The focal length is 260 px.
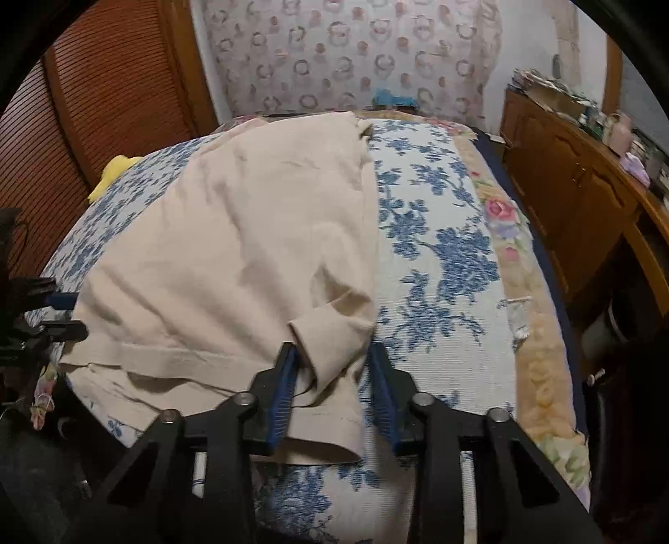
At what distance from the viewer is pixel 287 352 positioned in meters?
0.104

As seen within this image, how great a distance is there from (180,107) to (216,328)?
5.124ft

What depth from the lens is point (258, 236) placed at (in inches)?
6.21

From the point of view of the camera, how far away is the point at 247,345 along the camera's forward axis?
12.5cm

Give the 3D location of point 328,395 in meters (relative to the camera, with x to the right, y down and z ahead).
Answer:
(-0.001, 0.046, 0.108)

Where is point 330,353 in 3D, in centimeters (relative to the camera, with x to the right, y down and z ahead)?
(0.0, 2.7, 10.7)

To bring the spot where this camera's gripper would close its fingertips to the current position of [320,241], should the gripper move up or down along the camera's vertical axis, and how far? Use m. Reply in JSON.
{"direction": "up", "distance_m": 0.065}

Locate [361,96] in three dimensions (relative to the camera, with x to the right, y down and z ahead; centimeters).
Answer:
(24.0, -150.8, 164.0)

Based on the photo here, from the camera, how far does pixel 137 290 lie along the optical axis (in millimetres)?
146

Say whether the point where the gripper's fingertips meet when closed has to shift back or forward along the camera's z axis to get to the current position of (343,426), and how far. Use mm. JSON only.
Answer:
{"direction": "back", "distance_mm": 32}

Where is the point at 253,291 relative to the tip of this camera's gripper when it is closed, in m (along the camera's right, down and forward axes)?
(-0.043, -0.035, 0.010)

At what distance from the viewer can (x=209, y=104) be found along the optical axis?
171.2cm

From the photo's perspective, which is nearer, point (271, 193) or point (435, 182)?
point (271, 193)

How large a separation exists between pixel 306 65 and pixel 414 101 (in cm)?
89.2

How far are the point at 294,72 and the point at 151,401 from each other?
7.611 feet

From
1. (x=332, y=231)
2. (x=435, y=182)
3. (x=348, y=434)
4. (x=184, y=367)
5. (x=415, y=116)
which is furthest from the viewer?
(x=415, y=116)

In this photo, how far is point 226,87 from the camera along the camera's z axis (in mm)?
1710

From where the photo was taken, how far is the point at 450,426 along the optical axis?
0.203 feet

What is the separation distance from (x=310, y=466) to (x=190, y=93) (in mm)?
1733

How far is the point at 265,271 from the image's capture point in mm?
142

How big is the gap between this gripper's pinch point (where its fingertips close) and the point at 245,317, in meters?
0.050

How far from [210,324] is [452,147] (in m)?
0.341

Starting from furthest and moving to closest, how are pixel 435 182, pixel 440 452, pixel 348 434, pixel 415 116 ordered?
pixel 415 116 → pixel 435 182 → pixel 348 434 → pixel 440 452

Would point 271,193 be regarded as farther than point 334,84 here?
No

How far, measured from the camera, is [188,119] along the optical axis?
111.1 centimetres

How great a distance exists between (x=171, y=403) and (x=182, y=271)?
82 millimetres

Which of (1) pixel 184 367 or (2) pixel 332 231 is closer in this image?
(1) pixel 184 367
